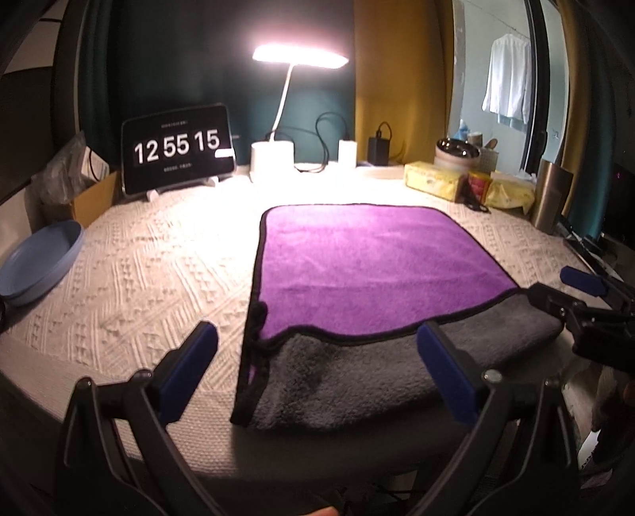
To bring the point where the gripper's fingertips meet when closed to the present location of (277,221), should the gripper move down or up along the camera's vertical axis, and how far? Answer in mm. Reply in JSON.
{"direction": "up", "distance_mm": 81}

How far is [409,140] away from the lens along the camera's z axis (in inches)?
21.68

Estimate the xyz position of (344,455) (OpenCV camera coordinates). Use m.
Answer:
(0.016, 0.112, 0.102)

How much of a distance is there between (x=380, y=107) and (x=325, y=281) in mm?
515

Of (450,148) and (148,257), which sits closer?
(148,257)

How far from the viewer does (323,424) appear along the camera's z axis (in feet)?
0.344

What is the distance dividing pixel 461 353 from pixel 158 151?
562 mm

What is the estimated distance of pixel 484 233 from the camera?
0.333 m

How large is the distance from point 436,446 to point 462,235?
29.5cm

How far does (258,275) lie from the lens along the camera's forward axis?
0.229m

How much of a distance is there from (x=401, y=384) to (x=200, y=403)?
0.126 metres

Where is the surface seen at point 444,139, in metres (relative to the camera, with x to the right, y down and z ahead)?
(0.337, -0.305, 0.517)

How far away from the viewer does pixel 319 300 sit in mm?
204

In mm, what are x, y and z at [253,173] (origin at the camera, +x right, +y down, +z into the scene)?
(-137, -181, 499)

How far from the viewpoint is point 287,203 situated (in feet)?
1.267

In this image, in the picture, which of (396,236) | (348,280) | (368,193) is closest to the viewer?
(348,280)

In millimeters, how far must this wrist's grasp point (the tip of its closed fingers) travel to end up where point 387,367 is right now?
59

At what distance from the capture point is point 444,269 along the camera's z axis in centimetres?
24.3

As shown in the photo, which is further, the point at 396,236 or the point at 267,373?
the point at 396,236

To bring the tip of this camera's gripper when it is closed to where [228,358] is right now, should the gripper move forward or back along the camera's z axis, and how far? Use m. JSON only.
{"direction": "forward", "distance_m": 0.024}

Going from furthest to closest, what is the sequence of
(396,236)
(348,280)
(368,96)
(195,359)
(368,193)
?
(368,96) → (368,193) → (396,236) → (348,280) → (195,359)

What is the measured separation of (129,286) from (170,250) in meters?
0.073

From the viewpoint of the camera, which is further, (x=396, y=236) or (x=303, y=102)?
(x=303, y=102)

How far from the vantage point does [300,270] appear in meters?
0.238

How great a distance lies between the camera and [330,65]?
33.5 cm

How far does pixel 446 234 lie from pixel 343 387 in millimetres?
277

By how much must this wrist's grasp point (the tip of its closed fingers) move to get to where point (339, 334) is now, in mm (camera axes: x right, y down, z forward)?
(17, 20, 31)
